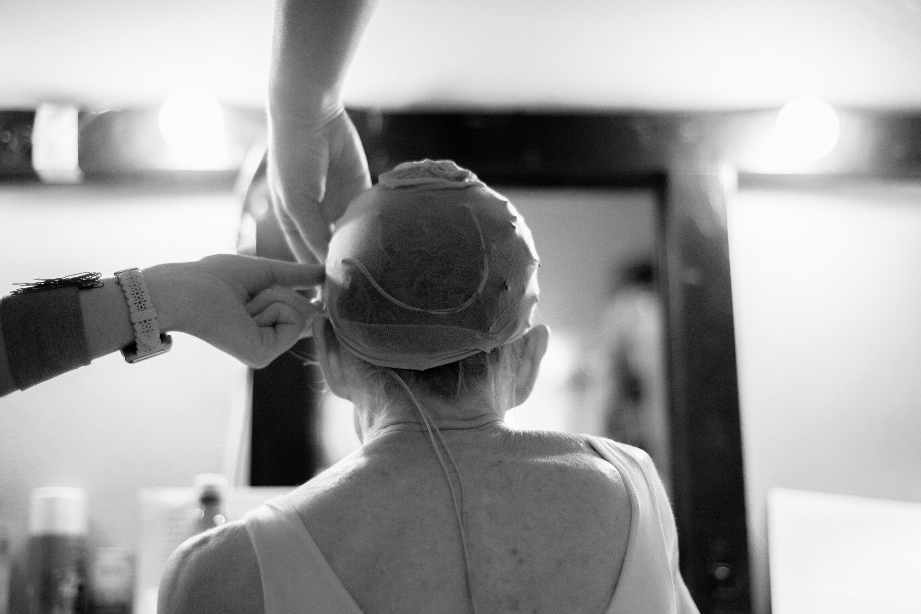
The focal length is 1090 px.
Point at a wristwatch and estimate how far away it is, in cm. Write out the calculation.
Location: (141, 318)
Endpoints: (129, 268), (150, 357)
Size in the image = √((150 - 129)² + (357 - 268)²) = 91 px
Physical size ≈ 7.0 cm
Depth = focal length · physical size / size in the image = 1090 · 7.0 / 91 = 83.8 cm
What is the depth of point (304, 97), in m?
0.929
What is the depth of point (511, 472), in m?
0.796
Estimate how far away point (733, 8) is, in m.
1.192
